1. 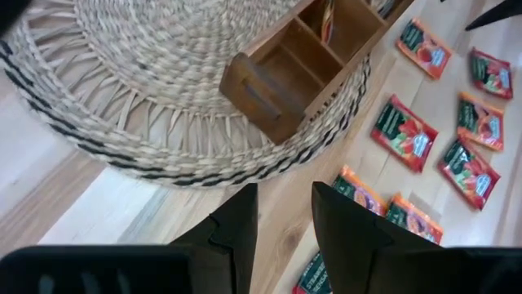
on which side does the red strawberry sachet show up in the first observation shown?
Right.
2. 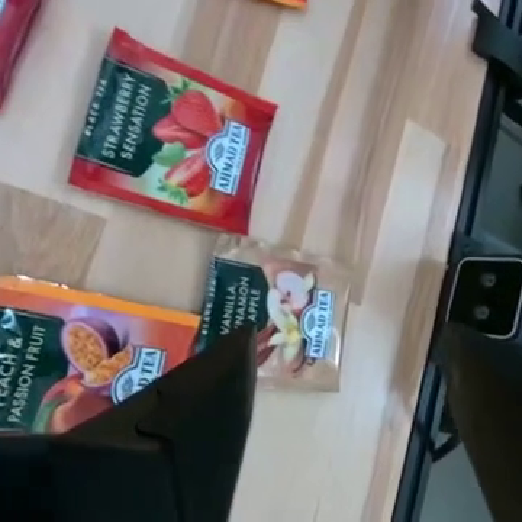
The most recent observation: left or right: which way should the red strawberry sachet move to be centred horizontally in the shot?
Right.
